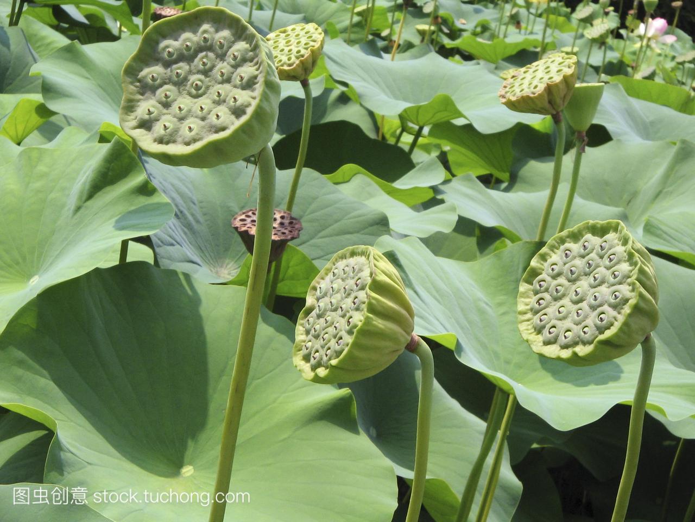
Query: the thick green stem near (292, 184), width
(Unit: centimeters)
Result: 0.9cm.
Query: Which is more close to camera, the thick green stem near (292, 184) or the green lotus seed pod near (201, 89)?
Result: The green lotus seed pod.
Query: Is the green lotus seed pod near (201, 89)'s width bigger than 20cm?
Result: No.
